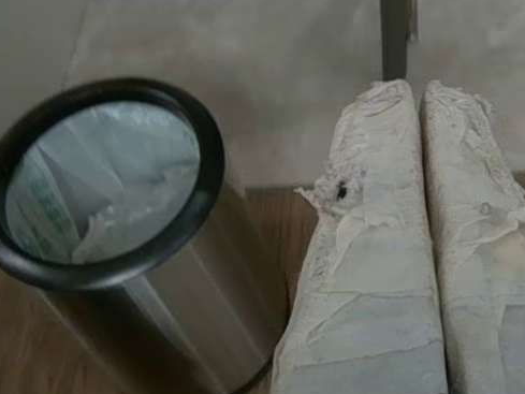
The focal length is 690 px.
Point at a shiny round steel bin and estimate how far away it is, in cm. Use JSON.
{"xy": [112, 216], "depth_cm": 70.3}
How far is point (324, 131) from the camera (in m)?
0.98
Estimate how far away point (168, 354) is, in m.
0.62
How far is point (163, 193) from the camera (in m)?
0.69
